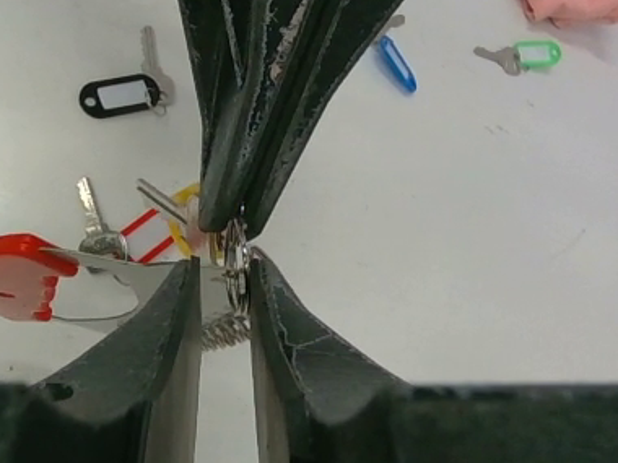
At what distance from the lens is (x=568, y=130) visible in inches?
23.01

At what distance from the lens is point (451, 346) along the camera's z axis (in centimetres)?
44.3

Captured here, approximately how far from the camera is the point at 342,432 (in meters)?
0.04

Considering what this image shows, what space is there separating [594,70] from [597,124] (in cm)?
6.0

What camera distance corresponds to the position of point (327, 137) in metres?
0.43

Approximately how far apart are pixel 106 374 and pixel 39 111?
0.926 feet

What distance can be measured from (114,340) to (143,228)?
25.2 cm

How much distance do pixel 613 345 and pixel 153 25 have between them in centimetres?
43.2

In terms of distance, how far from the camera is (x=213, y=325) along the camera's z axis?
0.16m

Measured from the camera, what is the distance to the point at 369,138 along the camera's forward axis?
17.71 inches

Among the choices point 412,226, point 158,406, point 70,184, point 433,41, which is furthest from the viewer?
point 433,41

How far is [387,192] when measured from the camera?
446 mm

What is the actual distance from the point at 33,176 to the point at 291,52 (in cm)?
23.0

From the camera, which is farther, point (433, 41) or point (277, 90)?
point (433, 41)

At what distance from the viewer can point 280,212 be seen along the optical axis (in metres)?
0.39

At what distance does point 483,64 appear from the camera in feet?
1.78

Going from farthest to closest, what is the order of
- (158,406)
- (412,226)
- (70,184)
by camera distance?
(412,226), (70,184), (158,406)

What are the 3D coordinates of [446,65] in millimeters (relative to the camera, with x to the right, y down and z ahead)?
(109, -133, 516)

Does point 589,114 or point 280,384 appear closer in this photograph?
point 280,384

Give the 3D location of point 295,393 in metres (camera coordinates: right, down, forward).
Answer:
(-0.002, 0.019, 0.074)

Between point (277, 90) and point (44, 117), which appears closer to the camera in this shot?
point (277, 90)

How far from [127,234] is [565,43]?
0.48m

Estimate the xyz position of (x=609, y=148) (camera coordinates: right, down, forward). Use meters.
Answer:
(0.273, -0.077, 0.611)
